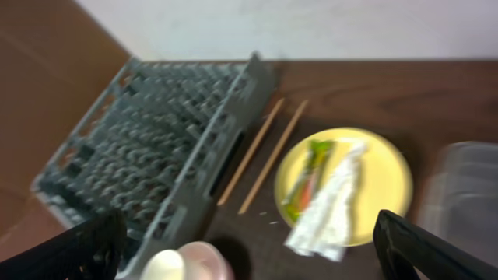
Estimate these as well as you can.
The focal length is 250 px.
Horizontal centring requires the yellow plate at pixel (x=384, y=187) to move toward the left.
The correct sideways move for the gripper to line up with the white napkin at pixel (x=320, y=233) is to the right.
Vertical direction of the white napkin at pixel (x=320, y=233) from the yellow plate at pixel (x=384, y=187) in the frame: down
